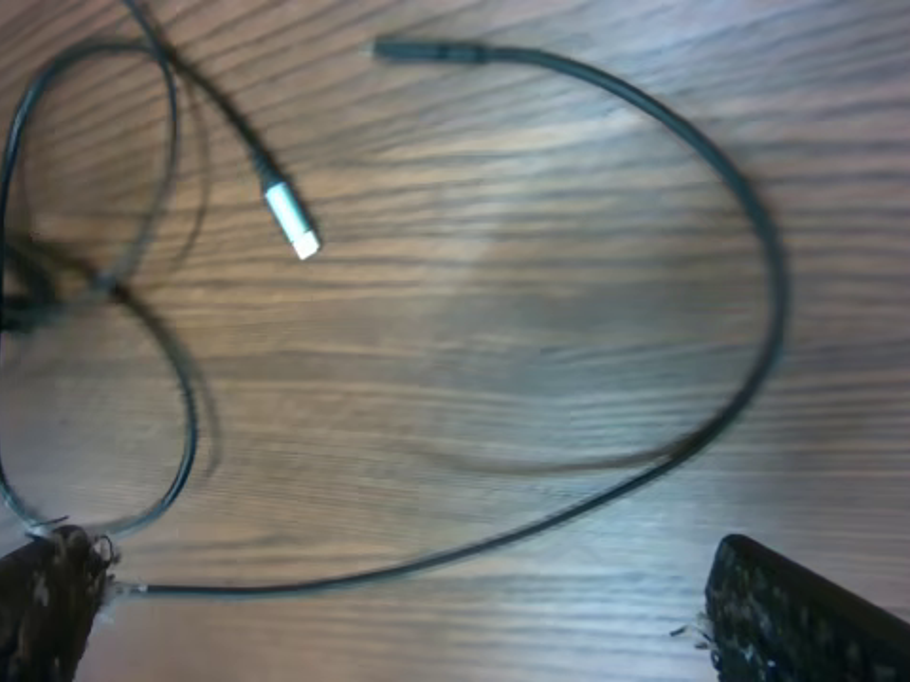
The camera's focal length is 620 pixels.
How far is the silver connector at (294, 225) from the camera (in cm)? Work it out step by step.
Physical size ≈ 3.0 cm
Edges: (273, 184), (310, 255)
Apparent size = √((310 − 273)² + (255 − 184)²) = 80 px
Depth = focal length × physical size ÷ apparent size = 620 × 3.0 ÷ 80 = 23.2 cm
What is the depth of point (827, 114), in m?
0.164
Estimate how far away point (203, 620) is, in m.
0.338
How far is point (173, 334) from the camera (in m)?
0.279
